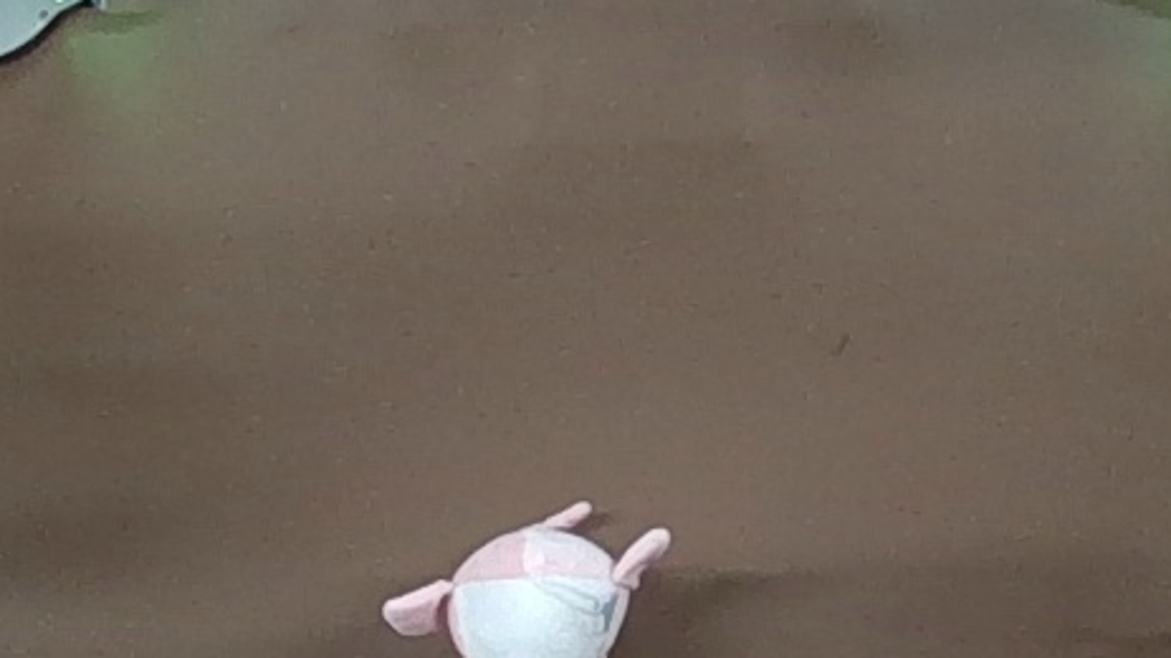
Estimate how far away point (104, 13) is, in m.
1.310
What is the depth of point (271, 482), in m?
1.167
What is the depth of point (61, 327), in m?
1.212
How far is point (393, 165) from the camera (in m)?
1.255
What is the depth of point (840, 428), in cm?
117.3
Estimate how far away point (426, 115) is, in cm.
127.2
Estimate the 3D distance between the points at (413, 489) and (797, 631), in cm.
28.5
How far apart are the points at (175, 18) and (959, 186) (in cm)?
62.1
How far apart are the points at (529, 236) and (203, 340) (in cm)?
24.9
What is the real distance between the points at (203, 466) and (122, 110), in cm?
31.3
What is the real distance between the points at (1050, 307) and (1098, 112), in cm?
17.7
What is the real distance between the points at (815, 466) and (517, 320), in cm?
24.2
